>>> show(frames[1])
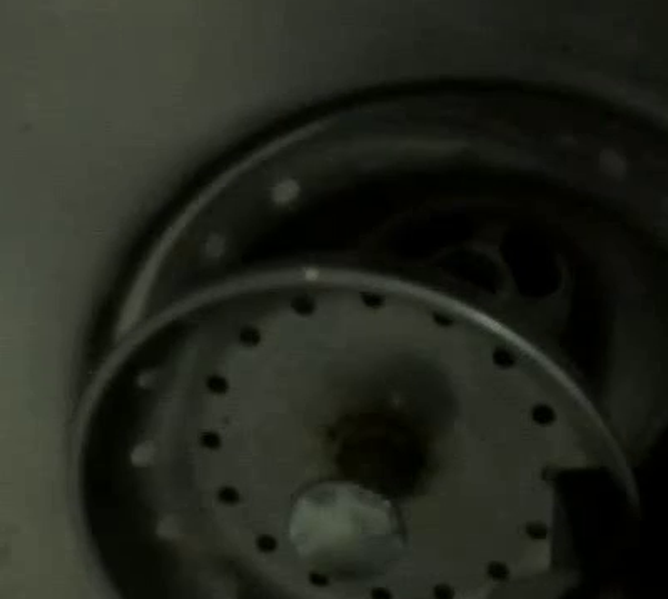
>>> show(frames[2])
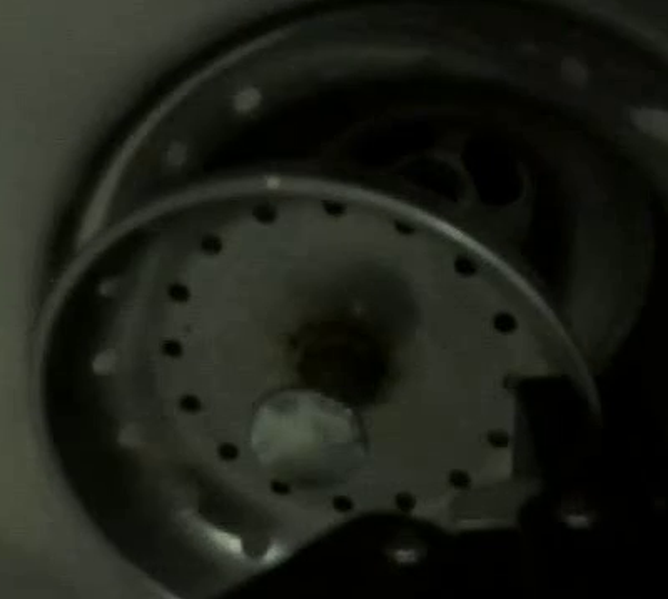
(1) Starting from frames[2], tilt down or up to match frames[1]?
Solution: up
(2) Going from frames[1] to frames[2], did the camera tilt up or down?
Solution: down
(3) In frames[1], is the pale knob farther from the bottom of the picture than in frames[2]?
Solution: no
